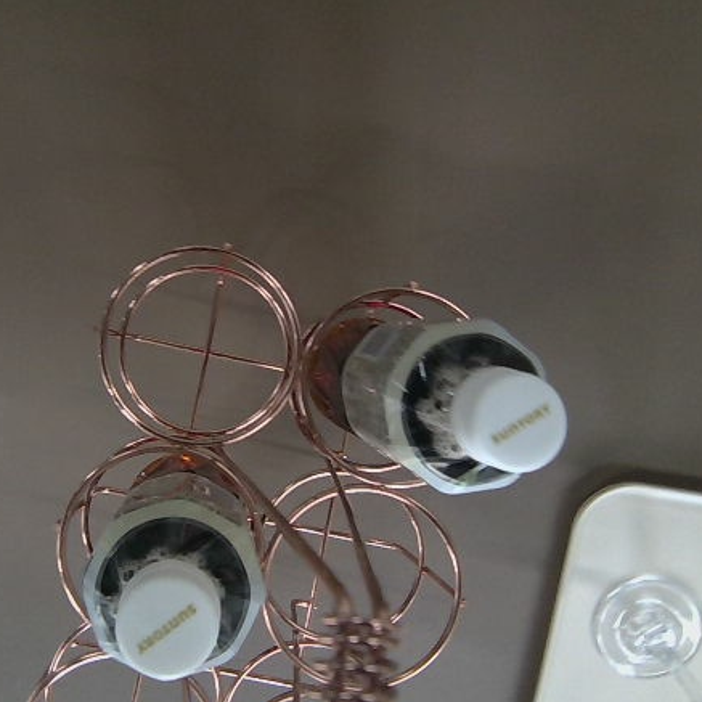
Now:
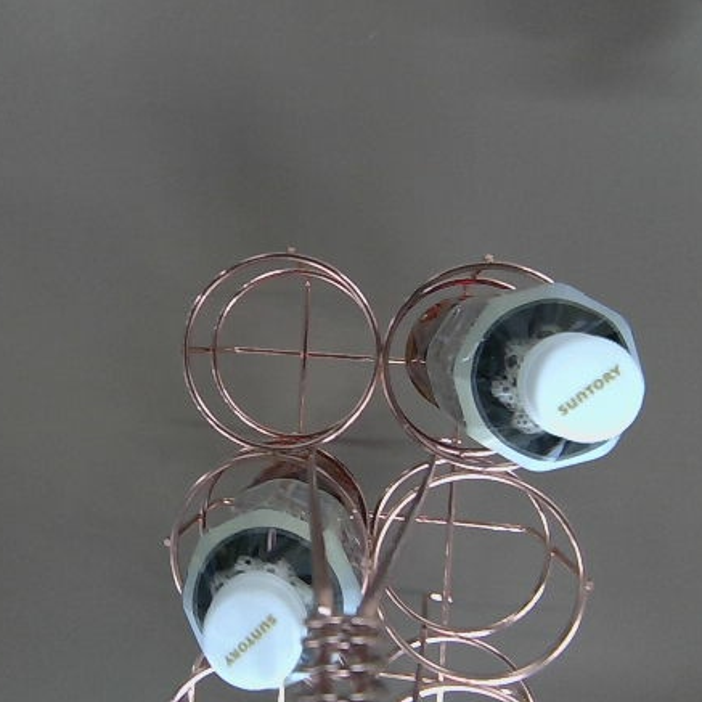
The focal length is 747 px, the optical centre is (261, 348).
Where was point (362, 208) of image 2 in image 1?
out of view
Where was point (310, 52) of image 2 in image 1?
out of view
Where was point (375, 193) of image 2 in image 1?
out of view
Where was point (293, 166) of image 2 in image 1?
out of view
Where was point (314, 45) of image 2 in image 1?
out of view
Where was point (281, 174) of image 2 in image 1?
out of view
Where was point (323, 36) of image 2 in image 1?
out of view
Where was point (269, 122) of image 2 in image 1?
out of view
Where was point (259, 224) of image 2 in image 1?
out of view
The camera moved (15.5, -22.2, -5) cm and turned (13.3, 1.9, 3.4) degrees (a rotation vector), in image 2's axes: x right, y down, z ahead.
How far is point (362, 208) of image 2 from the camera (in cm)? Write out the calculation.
In image 1: out of view, so can't triangulate
Estimated depth ≈ 50.5 cm
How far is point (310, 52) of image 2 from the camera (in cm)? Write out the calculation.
In image 1: out of view, so can't triangulate
Estimated depth ≈ 51.1 cm
